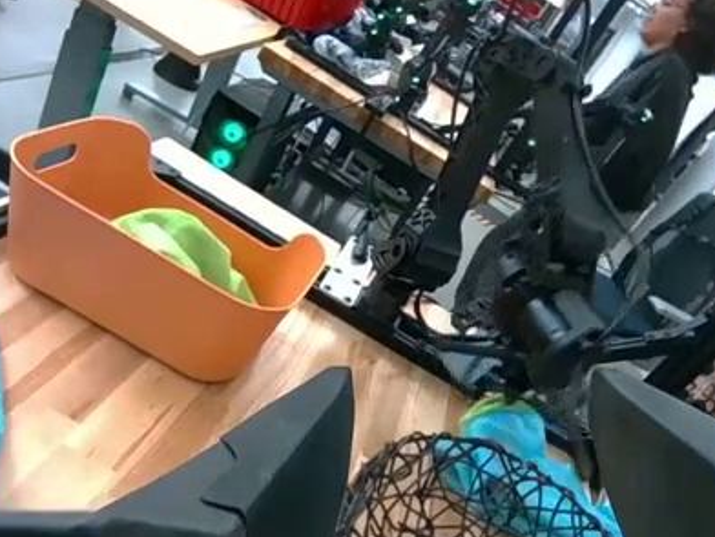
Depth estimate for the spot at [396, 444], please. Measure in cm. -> Approx. 48.5 centimetres.
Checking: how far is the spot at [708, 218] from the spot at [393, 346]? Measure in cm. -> Approx. 233.5 centimetres.
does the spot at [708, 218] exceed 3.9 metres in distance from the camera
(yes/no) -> No.
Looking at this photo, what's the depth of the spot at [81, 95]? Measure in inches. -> Approx. 68.5 inches.
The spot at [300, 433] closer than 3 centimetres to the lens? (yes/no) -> No.
